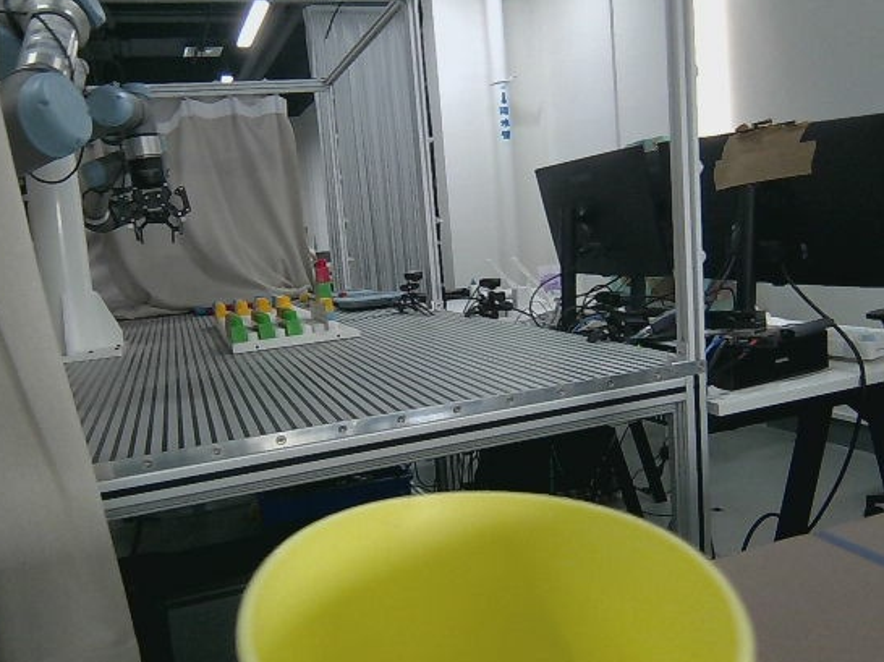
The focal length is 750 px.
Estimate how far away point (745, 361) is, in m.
1.244
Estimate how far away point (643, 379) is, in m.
1.114
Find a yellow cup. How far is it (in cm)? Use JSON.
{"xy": [446, 607], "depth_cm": 15.4}
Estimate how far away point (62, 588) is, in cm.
80.3
